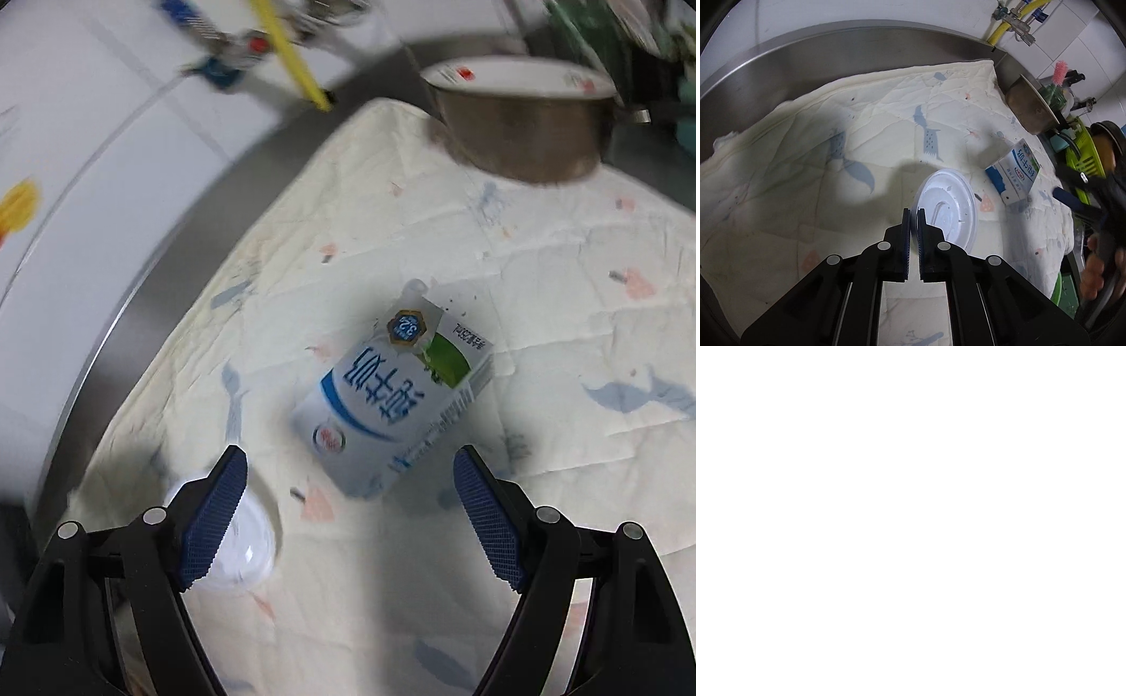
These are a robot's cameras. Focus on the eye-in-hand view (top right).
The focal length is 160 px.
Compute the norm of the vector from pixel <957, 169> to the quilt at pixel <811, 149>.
169 mm
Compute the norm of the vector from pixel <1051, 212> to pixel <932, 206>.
328 mm
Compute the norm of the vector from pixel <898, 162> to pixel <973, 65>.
288 mm
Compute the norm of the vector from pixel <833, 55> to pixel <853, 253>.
163 mm
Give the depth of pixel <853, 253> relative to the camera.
123 mm
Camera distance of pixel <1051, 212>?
273 mm
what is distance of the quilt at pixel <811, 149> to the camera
128 mm
